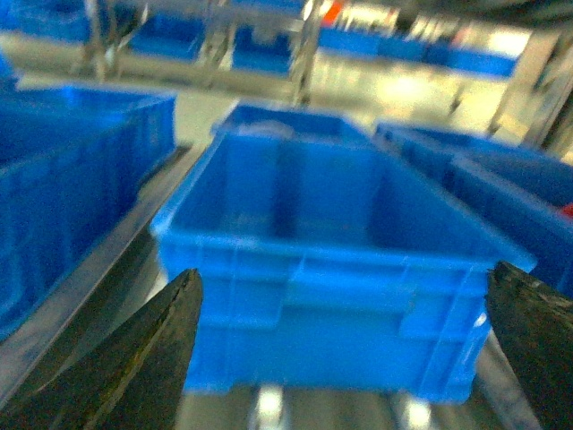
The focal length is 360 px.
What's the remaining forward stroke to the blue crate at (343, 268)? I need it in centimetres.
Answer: 14.6 centimetres
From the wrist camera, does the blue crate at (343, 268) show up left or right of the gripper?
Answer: right
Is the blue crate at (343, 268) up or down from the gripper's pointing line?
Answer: down
